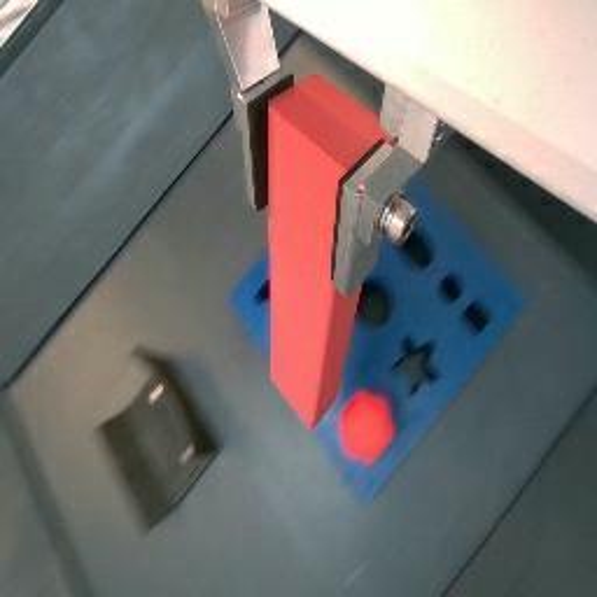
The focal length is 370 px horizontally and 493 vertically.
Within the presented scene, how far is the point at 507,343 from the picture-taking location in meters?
0.409

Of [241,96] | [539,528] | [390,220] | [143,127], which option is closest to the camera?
[390,220]

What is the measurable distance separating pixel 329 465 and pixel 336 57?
418 mm

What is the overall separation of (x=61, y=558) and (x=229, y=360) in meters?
0.288

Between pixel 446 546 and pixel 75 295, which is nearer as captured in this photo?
pixel 446 546

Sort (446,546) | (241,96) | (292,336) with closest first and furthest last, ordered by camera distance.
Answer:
(241,96), (292,336), (446,546)

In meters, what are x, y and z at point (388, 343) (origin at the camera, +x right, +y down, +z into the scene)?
(0.103, 0.036, 0.387)

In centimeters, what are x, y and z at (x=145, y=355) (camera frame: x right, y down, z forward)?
(-17.4, 5.1, 43.3)

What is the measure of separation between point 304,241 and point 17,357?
56.6 centimetres

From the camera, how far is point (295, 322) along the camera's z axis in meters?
0.183

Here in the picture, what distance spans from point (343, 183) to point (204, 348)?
15.69 inches

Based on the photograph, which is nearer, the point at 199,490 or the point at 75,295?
the point at 199,490

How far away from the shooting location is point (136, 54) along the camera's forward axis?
48.2 centimetres

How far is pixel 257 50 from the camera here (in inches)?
4.91

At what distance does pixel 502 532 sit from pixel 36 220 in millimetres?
634

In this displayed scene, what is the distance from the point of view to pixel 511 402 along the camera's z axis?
397 mm

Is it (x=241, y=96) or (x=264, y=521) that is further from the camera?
(x=264, y=521)

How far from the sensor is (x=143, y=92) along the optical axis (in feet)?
1.621

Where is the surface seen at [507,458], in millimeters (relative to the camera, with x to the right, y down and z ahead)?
(232, 129, 389)

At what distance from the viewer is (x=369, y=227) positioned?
0.355ft

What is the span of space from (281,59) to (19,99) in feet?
1.136

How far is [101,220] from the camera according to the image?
516 millimetres

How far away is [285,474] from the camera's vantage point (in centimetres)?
43.5
